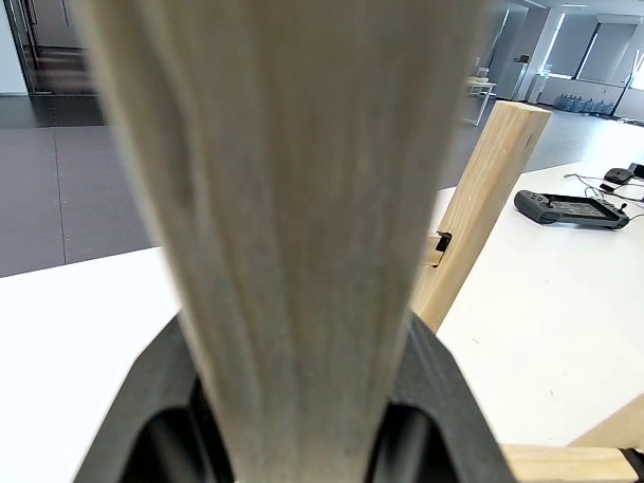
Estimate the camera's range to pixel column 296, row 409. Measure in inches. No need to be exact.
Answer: about 2 inches
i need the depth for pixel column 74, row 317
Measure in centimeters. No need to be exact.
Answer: about 31 centimeters
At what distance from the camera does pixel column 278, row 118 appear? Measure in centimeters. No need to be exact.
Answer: about 4 centimeters
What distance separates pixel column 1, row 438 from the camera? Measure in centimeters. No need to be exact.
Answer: about 21 centimeters
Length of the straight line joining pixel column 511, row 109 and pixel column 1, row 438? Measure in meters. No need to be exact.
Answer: about 0.36 meters
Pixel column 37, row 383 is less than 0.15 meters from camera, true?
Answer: no
